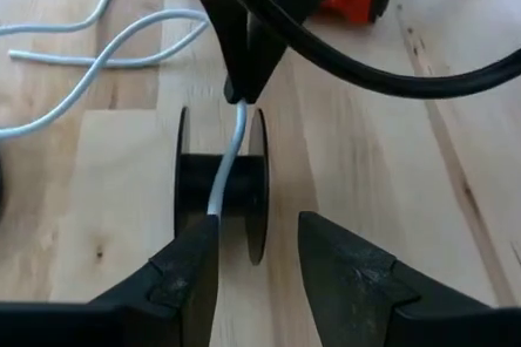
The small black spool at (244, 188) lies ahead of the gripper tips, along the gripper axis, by 0.049 metres.
